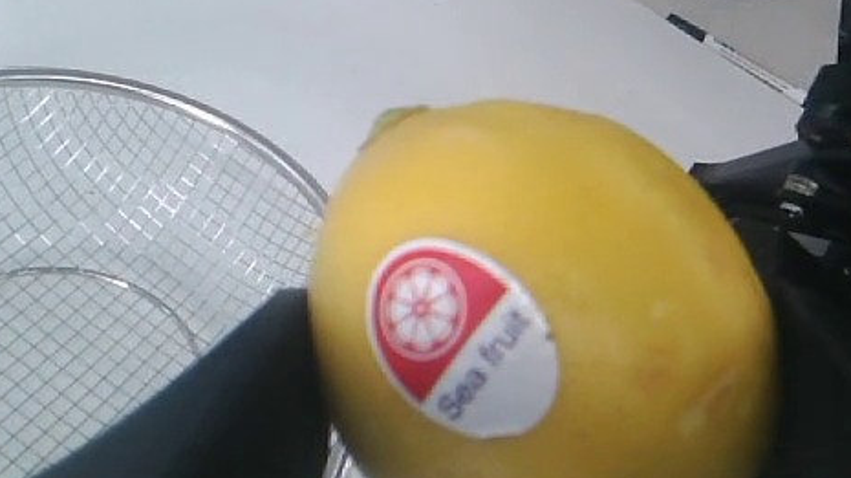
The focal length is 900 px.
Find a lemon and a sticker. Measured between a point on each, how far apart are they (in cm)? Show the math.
Lemon: pixel (546, 336), depth ≈ 9.1 cm
Sticker: pixel (460, 336), depth ≈ 9.1 cm
Offset in the image plane ≈ 0.9 cm
Depth offset = 9.1 - 9.1 = 0.0 cm
Straight-line distance = √(offset in the image plane² + depth offset²) = √(0.9² + 0.0²) = 0.9 cm
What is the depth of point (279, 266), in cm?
35.9
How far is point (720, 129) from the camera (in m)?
0.654
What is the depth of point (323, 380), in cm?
10.6
